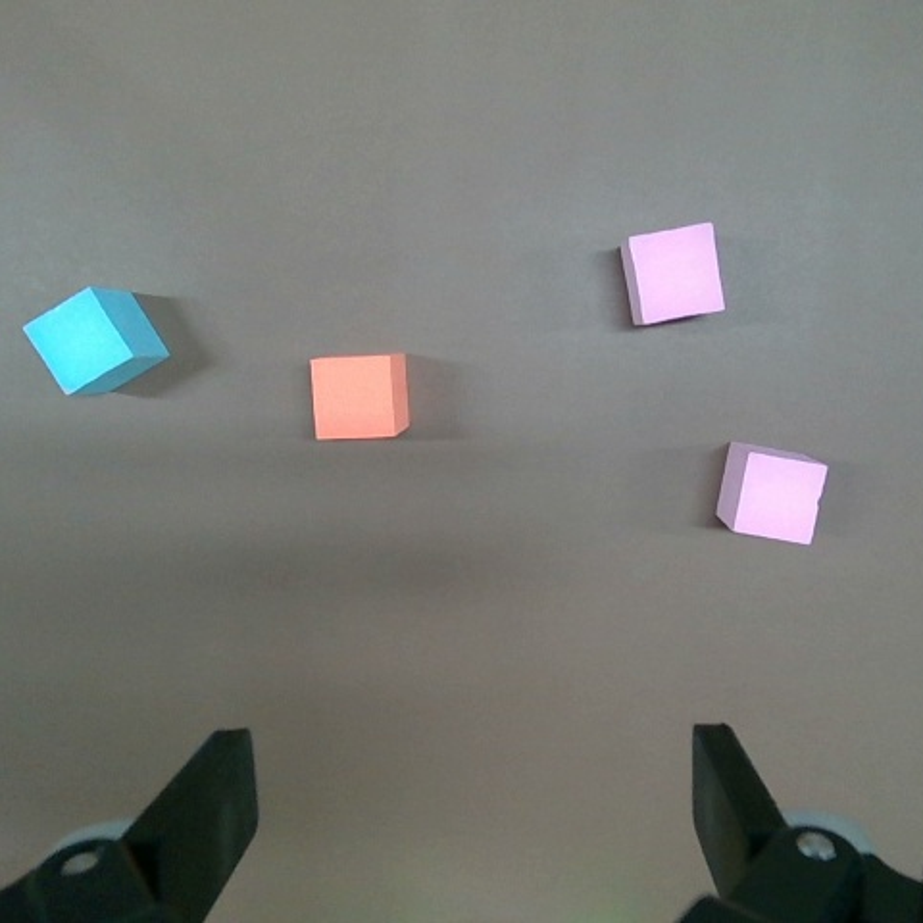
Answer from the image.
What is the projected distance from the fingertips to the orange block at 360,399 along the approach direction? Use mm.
392 mm in the pointing direction.
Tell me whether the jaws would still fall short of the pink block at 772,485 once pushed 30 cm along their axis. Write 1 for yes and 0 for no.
1
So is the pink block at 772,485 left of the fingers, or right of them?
Hmm, right.
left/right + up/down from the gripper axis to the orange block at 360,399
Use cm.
Move 10.7 cm to the left and 6.3 cm up.
